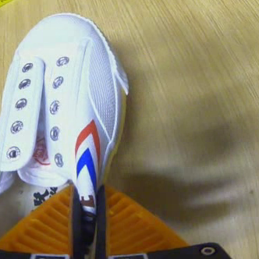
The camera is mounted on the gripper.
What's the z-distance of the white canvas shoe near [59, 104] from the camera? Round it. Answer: 0.15 m.
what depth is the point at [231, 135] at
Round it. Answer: Approximately 0.23 m.
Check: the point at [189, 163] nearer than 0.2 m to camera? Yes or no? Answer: no
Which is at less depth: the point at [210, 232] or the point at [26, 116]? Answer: The point at [26, 116].
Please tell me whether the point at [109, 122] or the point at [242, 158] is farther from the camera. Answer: It's the point at [242, 158].
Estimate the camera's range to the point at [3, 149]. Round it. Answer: Maybe 0.14 m.
